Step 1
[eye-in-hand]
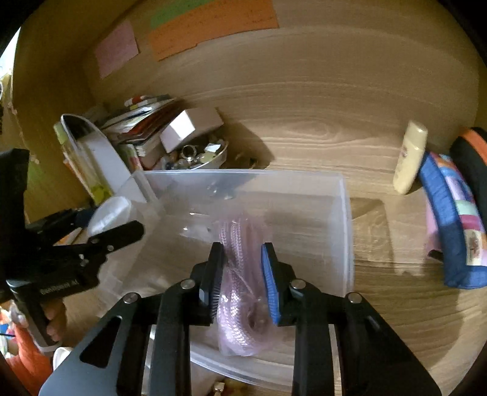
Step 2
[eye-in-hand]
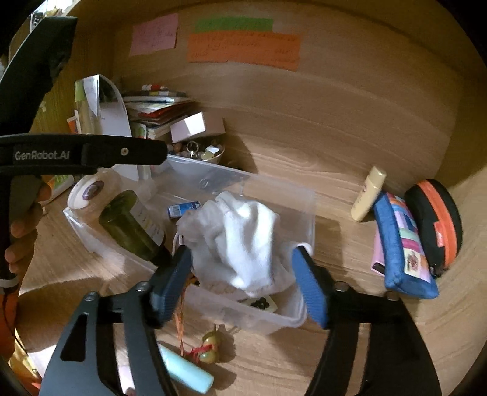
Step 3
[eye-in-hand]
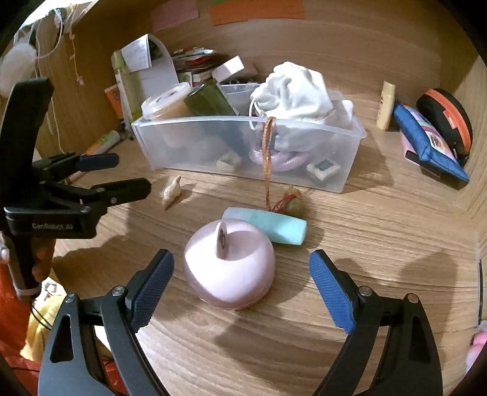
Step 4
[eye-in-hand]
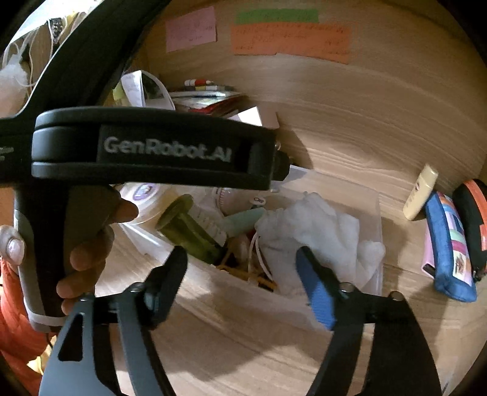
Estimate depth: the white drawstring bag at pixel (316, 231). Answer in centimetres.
10.6 centimetres.

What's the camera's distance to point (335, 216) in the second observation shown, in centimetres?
29.7 centimetres.

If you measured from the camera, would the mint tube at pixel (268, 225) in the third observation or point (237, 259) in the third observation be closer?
Point (237, 259) in the third observation.

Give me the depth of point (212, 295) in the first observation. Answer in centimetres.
7.3 centimetres.

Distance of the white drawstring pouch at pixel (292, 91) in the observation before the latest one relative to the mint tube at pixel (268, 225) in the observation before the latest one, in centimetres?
11.9 centimetres.

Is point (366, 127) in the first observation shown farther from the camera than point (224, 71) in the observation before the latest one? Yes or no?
No.

